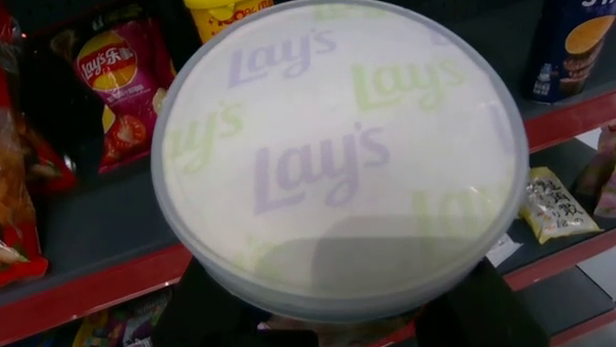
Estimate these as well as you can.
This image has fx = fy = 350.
From the viewpoint of this photo, the point at (119, 111) is 44 centimetres away.
Measured from the camera, the farther of the point at (18, 131) and the point at (537, 309) is the point at (537, 309).
Relative to the camera, the point at (17, 134) sits at a depth of 43 centimetres.
The distance between the lens and the point at (590, 231) is 73 centimetres.
The point at (44, 30) lies at roughly 46 centimetres from the camera.
The camera depth at the point at (614, 327) is 114 centimetres.
